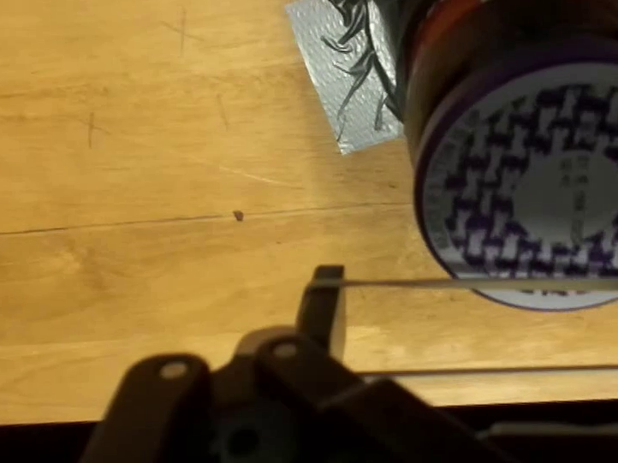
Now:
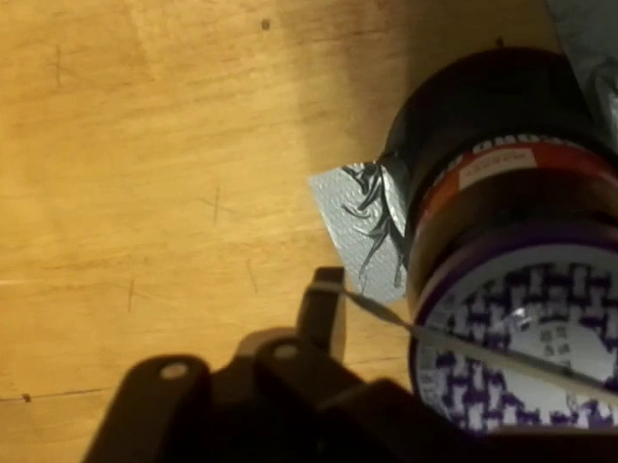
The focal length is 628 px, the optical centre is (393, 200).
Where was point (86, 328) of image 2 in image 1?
[44, 164]
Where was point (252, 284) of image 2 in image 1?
[222, 122]
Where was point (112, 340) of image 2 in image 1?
[73, 177]
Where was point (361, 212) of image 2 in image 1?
[342, 46]
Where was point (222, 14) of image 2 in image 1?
out of view
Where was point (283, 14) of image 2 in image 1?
out of view
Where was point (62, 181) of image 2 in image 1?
out of view
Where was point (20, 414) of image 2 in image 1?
out of view
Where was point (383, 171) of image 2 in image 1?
out of view
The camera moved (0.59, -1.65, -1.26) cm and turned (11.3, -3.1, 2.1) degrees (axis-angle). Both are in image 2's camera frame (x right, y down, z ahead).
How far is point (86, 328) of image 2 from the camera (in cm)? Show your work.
In image 1: (44, 164)
Lens distortion: small
Without the rotation = (44, 164) rotated by (-11.3, 3.1, -2.1) degrees = (85, 300)
Disparity in y = 300 - 328 = -28 px
Pixels from centre = 300 - 200 = 100 px
Depth = (focal length · move down - pixels from centre · move ahead) / disparity = (628 · (-1.65) - 100 · (-1.26)) / (-28) = (-1036.2 - (-126)) / (-28) = -910.2 / (-28) = 32.5 cm
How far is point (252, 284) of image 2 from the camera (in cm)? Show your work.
In image 1: (222, 122)
Lens distortion: small
Without the rotation = (222, 122) rotated by (-11.3, 3.1, -2.1) degrees = (258, 252)
Disparity in y = 252 - 284 = -32 px
Pixels from centre = 252 - 200 = 52 px
Depth = (focal length · move down - pixels from centre · move ahead) / disparity = (628 · (-1.65) - 52 · (-1.26)) / (-32) = (-1036.2 - (-65.52)) / (-32) = -970.68 / (-32) = 30.3 cm
